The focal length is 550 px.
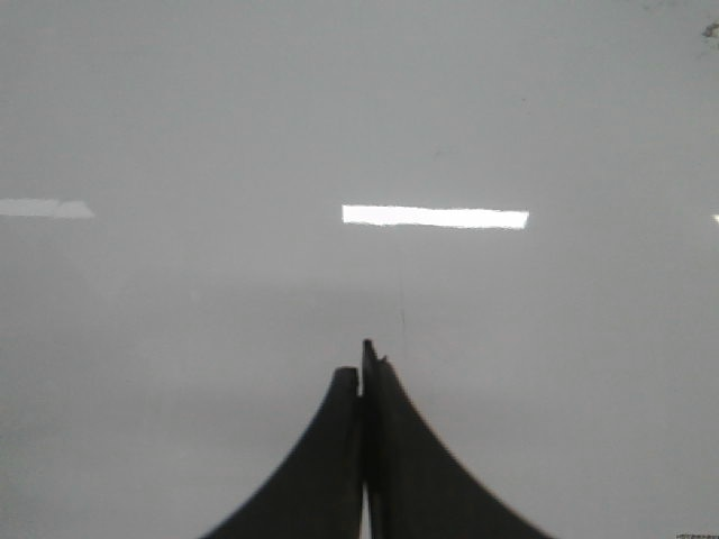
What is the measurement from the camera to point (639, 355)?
306 mm

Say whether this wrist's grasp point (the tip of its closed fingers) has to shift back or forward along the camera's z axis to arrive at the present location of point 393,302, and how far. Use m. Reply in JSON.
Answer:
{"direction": "forward", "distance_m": 0.194}

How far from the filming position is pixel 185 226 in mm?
316

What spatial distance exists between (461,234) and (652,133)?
0.389 ft

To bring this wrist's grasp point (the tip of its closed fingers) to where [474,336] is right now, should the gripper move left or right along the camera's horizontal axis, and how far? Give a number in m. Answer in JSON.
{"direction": "right", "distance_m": 0.063}

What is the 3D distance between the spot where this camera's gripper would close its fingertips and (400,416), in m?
0.03

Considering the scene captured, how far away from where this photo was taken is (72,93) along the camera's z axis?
1.047 ft

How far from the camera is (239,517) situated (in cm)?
6.6

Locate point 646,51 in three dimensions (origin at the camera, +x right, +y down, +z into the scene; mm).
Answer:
(161, -114, 309)

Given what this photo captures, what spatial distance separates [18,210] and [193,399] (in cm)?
14.9

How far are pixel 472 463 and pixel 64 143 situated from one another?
0.29 m

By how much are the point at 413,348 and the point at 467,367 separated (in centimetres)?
3.2

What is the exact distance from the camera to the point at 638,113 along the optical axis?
0.31m

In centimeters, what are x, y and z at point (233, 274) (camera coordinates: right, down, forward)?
(-7.0, 1.0, 31.5)

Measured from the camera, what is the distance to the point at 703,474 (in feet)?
1.00

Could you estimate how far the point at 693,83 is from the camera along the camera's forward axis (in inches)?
12.13

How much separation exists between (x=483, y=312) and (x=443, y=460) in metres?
0.24

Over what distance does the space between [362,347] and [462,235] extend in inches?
3.33

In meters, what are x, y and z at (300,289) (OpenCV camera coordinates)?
(-0.031, 0.018, 0.313)

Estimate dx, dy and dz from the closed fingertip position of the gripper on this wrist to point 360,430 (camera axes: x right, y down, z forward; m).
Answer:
(-0.002, -0.004, -0.028)

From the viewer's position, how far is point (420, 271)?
310 millimetres

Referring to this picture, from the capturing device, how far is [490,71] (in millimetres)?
311
